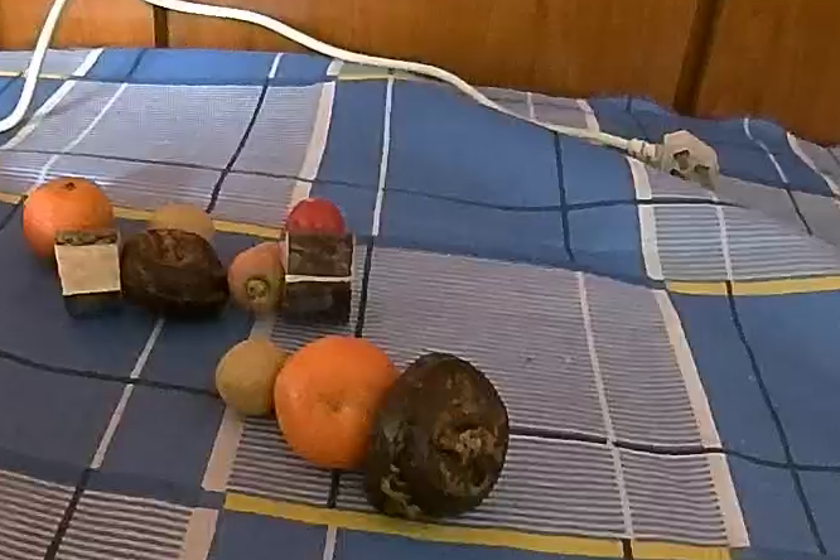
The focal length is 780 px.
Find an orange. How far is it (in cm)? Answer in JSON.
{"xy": [336, 382], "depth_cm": 23.1}
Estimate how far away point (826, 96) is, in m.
0.492
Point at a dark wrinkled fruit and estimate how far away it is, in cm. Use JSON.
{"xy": [440, 428], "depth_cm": 21.4}
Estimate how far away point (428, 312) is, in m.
0.315
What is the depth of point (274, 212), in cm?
36.1
